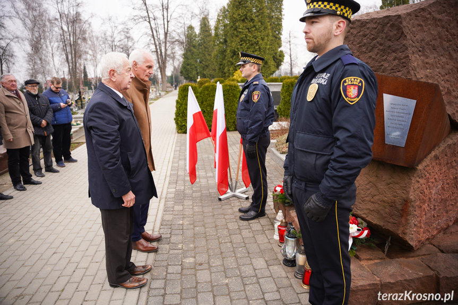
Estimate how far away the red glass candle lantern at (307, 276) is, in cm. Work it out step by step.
Edge pixels: (307, 260), (303, 288)
Physical size ≈ 25.7 cm
Apparent size = √((307 − 303)² + (288 − 260)²) = 28 px
Focal length ≈ 300 px
Distance = focal length × physical size ÷ apparent size = 300 × 25.7 ÷ 28 = 275.4 cm
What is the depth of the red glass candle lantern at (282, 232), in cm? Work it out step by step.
Edge pixels: (283, 218), (279, 246)
Physical size ≈ 33.0 cm
Apparent size = √((283 − 279)² + (246 − 218)²) = 28 px
Distance = focal length × physical size ÷ apparent size = 300 × 33.0 ÷ 28 = 353.6 cm
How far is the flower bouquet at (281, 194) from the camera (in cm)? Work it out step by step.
Edge pixels: (277, 184), (288, 205)
Physical size ≈ 30.9 cm
Apparent size = √((288 − 277)² + (205 − 184)²) = 24 px
Distance = focal length × physical size ÷ apparent size = 300 × 30.9 ÷ 24 = 386.2 cm
